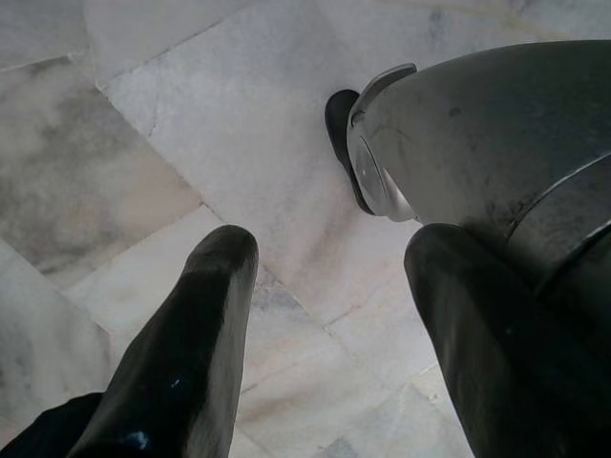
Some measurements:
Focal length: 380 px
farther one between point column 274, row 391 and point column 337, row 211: point column 274, row 391
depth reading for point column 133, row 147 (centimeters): 58.4
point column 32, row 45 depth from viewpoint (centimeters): 54.9
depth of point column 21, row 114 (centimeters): 58.0
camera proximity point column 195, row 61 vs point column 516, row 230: point column 516, row 230
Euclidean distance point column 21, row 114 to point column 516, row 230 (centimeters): 71.0
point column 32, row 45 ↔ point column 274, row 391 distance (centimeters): 67.4
